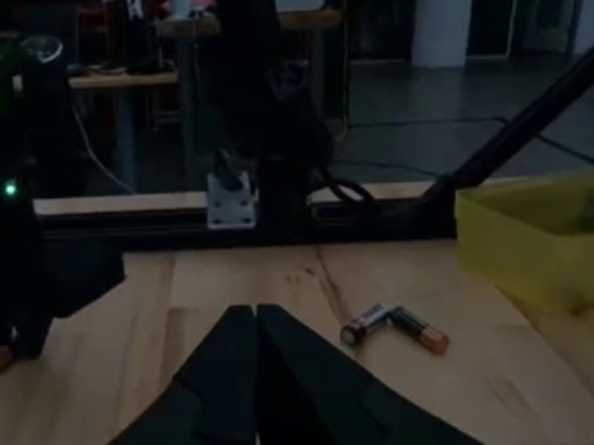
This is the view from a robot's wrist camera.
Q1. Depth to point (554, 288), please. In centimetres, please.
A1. 46.4 cm

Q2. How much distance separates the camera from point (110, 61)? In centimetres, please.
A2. 282.0 cm

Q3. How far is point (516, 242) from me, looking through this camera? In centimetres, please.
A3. 47.9 cm

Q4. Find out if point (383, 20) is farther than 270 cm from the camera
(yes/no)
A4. Yes

